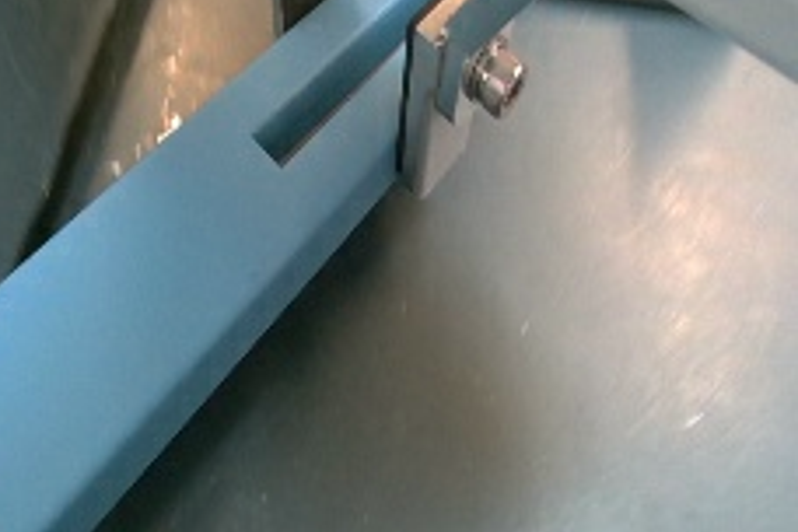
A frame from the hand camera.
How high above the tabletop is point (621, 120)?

Its height is 0 millimetres.

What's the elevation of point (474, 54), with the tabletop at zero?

It's 53 millimetres up.

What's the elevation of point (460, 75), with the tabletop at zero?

It's 48 millimetres up.

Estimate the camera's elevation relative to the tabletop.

The camera is at 131 millimetres.

